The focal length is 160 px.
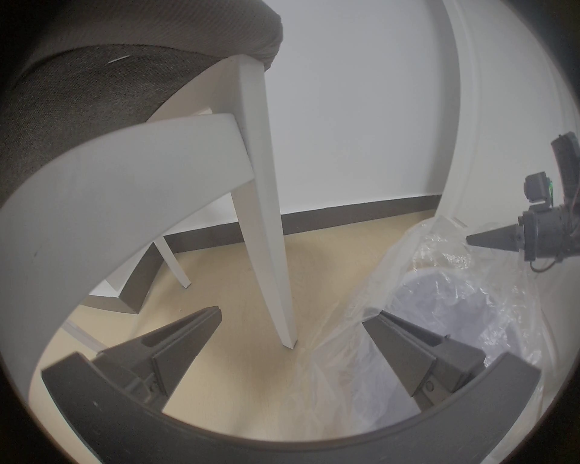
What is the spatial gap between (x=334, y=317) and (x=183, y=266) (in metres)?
0.540

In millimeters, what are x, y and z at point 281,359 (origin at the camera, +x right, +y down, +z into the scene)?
(-18, 268, 272)

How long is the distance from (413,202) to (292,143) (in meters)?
0.651

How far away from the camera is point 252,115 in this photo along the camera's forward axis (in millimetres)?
72

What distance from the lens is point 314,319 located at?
343mm

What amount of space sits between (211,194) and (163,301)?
0.538 metres

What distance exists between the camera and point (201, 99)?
0.066m

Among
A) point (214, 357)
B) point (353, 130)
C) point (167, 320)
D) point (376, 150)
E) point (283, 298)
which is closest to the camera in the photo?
point (283, 298)

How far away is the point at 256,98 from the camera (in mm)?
69

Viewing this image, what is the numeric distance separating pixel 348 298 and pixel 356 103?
587 mm

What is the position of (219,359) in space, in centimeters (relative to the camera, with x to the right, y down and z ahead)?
(-15.7, 28.3, 26.9)

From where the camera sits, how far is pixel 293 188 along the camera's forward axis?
20.50 inches

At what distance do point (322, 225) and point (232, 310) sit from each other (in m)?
0.443

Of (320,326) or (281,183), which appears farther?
(281,183)

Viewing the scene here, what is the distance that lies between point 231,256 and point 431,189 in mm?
1009

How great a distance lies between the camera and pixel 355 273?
17.36 inches

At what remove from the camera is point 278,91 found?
1.118 ft

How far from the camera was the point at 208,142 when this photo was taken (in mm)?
57

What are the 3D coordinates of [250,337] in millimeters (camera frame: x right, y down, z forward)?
(-91, 244, 315)

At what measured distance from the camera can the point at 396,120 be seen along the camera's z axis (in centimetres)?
42.2

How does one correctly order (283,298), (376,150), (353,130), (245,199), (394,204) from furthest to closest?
(394,204)
(376,150)
(353,130)
(283,298)
(245,199)

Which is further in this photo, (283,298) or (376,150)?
(376,150)

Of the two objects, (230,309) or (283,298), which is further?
(230,309)
